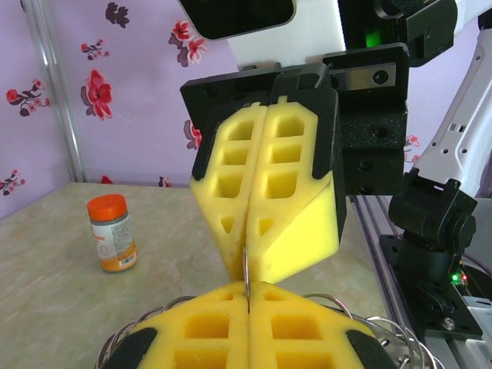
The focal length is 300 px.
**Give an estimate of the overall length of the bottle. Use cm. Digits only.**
11.4

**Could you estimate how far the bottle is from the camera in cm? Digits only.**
42.3

